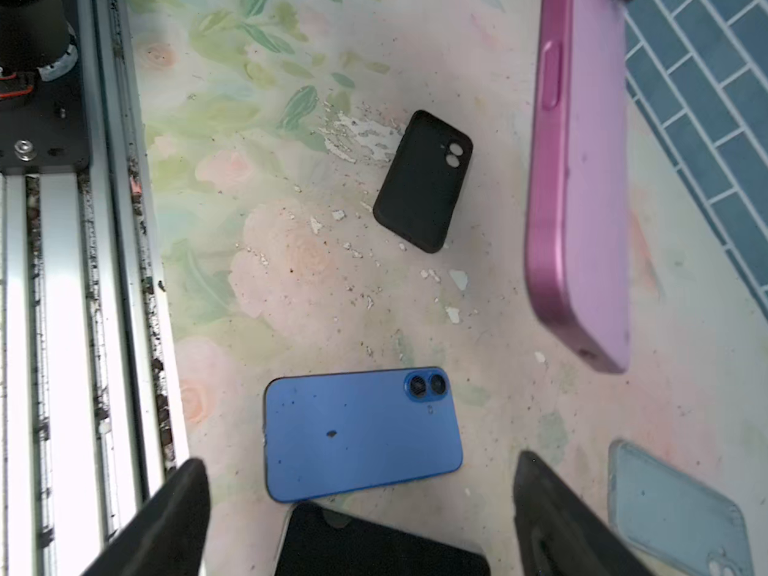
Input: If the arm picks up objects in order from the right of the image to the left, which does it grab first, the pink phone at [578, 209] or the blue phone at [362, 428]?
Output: the pink phone
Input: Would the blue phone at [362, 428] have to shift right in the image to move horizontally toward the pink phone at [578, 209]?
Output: yes
